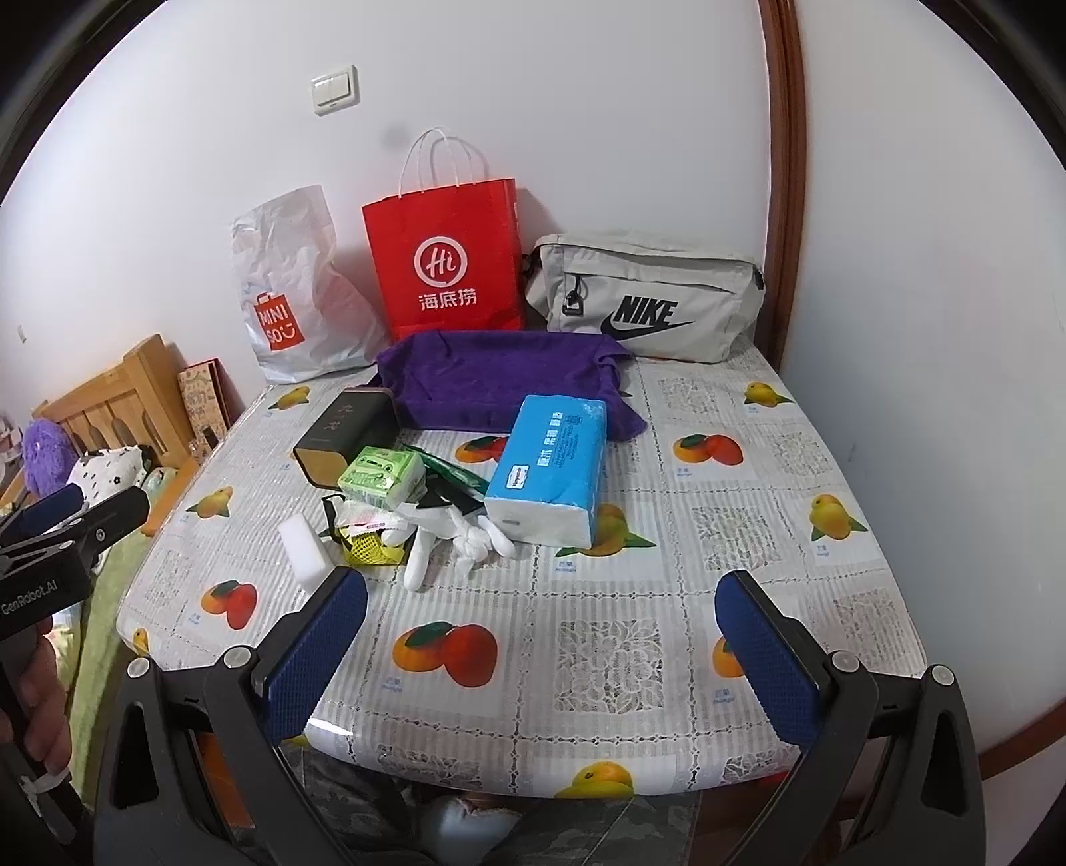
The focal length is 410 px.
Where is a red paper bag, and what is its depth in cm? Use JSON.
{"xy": [446, 250], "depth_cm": 56.5}
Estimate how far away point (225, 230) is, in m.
0.586
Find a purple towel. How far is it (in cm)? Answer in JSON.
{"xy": [450, 380], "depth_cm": 58.4}
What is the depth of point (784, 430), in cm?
46.5
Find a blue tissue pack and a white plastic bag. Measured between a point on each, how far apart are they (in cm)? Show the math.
Blue tissue pack: at (541, 494), depth ≈ 33.2 cm
White plastic bag: at (308, 323), depth ≈ 54.5 cm
Gap across the image ≈ 43.5 cm
Depth gap = 54.5 - 33.2 = 21.3 cm
Straight-line distance = sqrt(gap across the image^2 + depth gap^2) = sqrt(43.5^2 + 21.3^2) = 48.4 cm
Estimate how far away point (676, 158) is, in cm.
55.9
